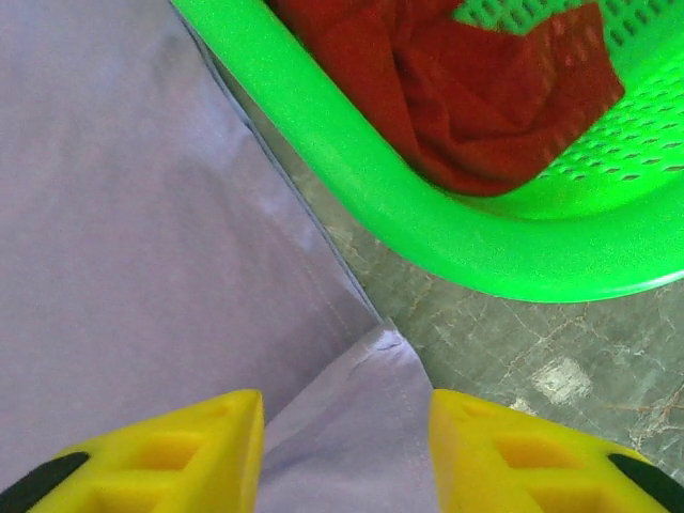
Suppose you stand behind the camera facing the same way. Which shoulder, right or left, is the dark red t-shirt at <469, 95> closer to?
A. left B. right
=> B. right
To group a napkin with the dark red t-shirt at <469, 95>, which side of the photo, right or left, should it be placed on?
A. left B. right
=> B. right
